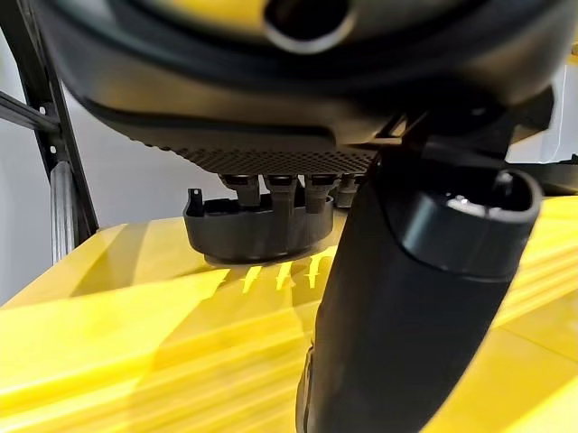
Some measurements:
(1) What depth would a depth sensor at the camera report for the spot at pixel 383,283?
Solution: 6.7cm
(2) Which would the camera see as farther away: the spot at pixel 459,272 or the spot at pixel 210,159?
Solution: The spot at pixel 210,159
(3) How far off is the spot at pixel 444,390 from whoever took this picture?
Solution: 7.4cm
(4) camera to the spot at pixel 395,395 distance pls
Solution: 7.6cm
(5) Out of the spot at pixel 546,93 and the spot at pixel 136,393, which is closer in?
Solution: The spot at pixel 546,93
(6) Straight-line distance, the spot at pixel 383,283 to the spot at pixel 136,393?
Solution: 11.8cm
